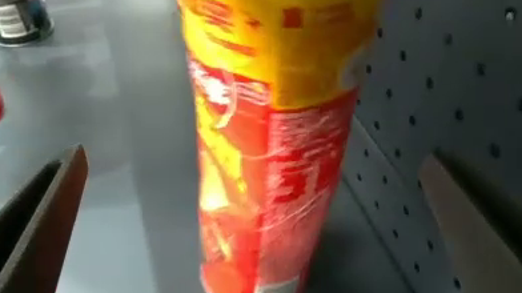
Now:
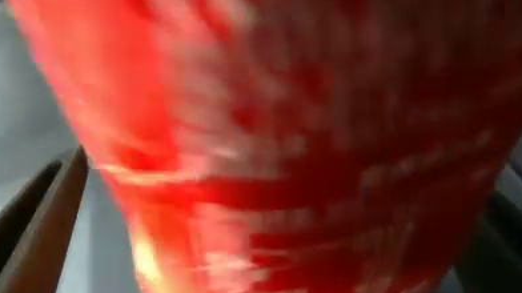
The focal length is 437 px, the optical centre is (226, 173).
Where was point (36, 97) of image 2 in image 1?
[50, 131]
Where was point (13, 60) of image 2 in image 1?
[24, 102]
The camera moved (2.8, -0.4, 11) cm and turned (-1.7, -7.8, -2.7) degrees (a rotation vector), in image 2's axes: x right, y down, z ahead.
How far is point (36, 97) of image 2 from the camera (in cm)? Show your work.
Match in image 1: (50, 131)
Lens distortion: small
Without the rotation = (50, 131) rotated by (1.7, 7.8, 2.7) degrees = (118, 113)
Disparity in x = 118 - 36 = 82 px
Pixels from centre = 118 - 226 = -108 px
Depth = (focal length * move right - pixels from centre * move ahead) / disparity = (437 * 2.8 - (-108) * 11) / 82 = (1223.6 - (-1188)) / 82 = 2411.6 / 82 = 29.4 cm
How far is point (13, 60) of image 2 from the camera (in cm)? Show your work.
Match in image 1: (24, 102)
Lens distortion: small
Without the rotation = (24, 102) rotated by (1.7, 7.8, 2.7) degrees = (95, 85)
Disparity in x = 95 - 13 = 82 px
Pixels from centre = 95 - 226 = -131 px
Depth = (focal length * move right - pixels from centre * move ahead) / disparity = (437 * 2.8 - (-131) * 11) / 82 = (1223.6 - (-1441)) / 82 = 2664.6 / 82 = 32.5 cm
